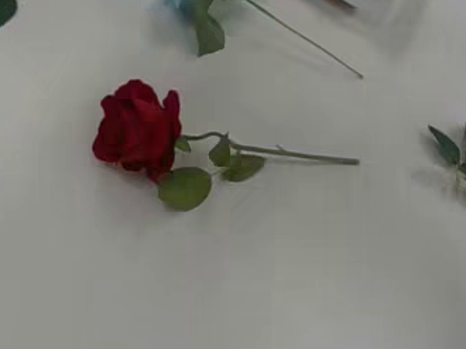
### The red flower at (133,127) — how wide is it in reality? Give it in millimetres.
72 millimetres

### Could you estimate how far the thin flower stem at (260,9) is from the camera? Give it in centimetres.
76.8 centimetres

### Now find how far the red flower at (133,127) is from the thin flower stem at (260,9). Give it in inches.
14.9 inches

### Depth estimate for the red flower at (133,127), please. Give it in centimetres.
48.9 centimetres

